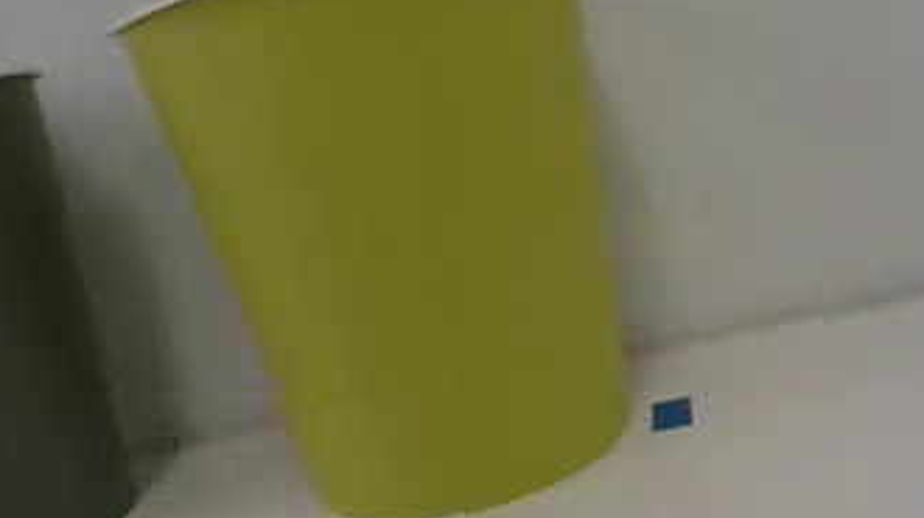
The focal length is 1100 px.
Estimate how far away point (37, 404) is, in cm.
53.4
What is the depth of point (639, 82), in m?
0.57
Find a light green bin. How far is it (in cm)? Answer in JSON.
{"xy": [407, 189], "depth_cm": 42.5}
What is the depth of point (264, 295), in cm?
45.4
